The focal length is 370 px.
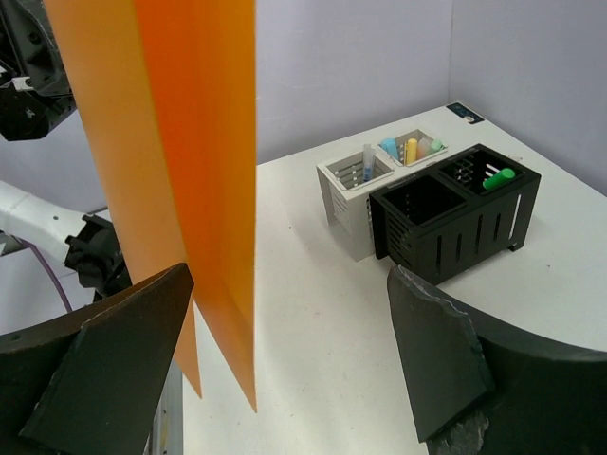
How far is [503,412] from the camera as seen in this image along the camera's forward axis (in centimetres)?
6.6

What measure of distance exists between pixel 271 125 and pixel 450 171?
0.464 meters

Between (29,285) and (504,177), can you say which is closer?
(504,177)

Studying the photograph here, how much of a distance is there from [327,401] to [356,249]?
0.230 m

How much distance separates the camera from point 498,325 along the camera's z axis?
87 millimetres

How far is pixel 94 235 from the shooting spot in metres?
0.540

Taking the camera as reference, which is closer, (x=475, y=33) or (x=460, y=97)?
(x=475, y=33)

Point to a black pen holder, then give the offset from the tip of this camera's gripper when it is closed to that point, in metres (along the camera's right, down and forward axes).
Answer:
(455, 209), offset (0.189, -0.045, 0.296)

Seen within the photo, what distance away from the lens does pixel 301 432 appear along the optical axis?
0.422 meters

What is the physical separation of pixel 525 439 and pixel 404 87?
921mm

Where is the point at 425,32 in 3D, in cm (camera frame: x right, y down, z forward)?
(26.7, -44.0, 80.8)

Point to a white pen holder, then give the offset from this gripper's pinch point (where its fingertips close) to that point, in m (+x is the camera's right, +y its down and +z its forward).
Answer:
(360, 194), offset (0.085, -0.069, 0.362)

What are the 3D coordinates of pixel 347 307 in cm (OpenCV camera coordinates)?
(6.3, 10.7, 53.4)

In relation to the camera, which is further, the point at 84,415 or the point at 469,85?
the point at 469,85

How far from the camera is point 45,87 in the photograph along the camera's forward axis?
0.266 metres

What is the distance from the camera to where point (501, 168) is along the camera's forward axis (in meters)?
0.507

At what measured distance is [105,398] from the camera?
0.088 m

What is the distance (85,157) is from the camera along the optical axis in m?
0.789

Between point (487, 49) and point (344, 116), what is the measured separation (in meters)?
0.323
